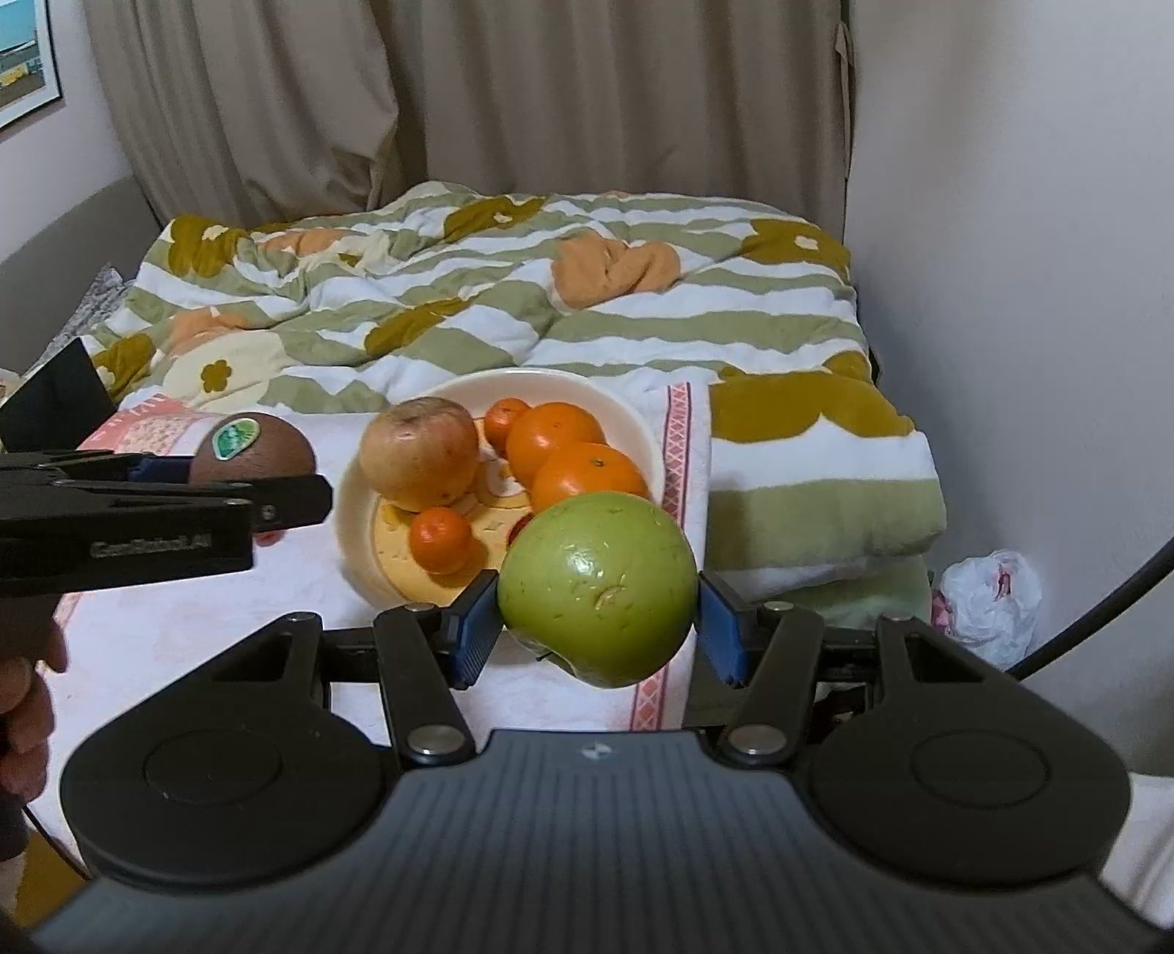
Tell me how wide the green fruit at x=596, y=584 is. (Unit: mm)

The width of the green fruit at x=596, y=584 is 46 millimetres.

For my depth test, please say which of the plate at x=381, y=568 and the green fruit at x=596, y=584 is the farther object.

Ranking the plate at x=381, y=568 and the green fruit at x=596, y=584 by depth, the farther comes out as the plate.

